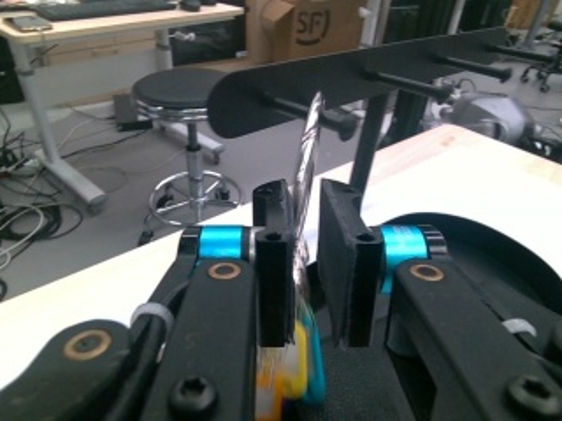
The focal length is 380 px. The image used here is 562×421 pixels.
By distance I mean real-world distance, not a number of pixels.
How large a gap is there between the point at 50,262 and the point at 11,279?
11.3 centimetres

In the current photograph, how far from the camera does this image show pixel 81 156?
1.732 m

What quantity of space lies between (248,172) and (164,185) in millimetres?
444

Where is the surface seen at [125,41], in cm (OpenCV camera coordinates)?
(-64.8, -70.6, 156.3)

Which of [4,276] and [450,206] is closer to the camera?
[450,206]

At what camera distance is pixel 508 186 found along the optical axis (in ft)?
1.545

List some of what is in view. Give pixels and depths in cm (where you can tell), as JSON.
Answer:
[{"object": "thin metal key ring", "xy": [308, 139]}, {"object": "black rack", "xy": [355, 74], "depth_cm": 18.0}]

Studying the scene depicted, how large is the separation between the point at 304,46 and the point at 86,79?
53.83 inches

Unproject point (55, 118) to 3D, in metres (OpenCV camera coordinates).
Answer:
(-1.243, -0.508, 2.054)

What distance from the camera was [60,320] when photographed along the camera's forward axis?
279 mm

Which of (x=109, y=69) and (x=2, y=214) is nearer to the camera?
(x=2, y=214)

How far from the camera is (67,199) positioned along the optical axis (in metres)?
1.470

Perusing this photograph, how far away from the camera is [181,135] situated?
1.874m

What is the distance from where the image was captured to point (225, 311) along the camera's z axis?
0.200 ft

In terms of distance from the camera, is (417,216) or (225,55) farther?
(225,55)

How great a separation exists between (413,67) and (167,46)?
1.674 metres

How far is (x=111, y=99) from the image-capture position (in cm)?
220.0

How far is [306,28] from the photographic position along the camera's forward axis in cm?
231.6
